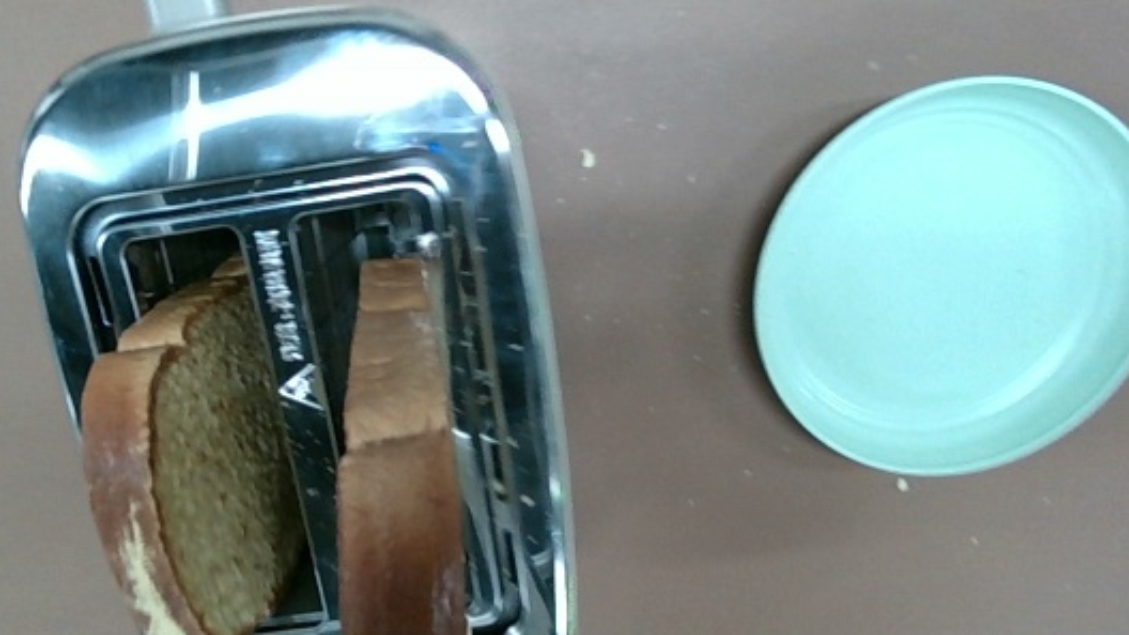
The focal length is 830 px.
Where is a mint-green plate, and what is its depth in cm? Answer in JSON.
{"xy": [948, 272], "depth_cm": 41.7}
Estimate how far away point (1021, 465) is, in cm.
45.3
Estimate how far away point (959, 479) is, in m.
0.456
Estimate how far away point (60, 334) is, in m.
0.253
